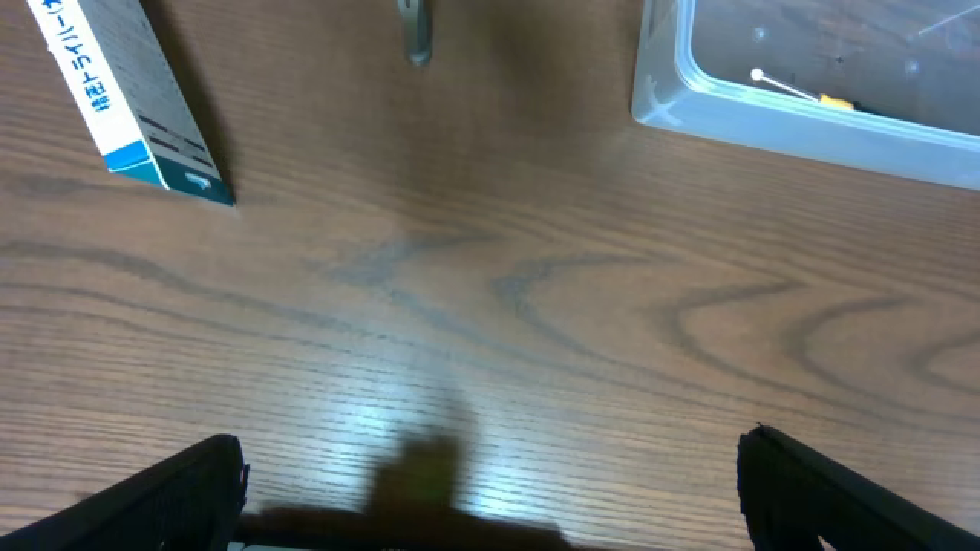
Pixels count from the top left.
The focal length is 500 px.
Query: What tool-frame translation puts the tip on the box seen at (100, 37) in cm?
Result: Looks like 19.2cm left, 7.1cm up and 19.6cm forward.
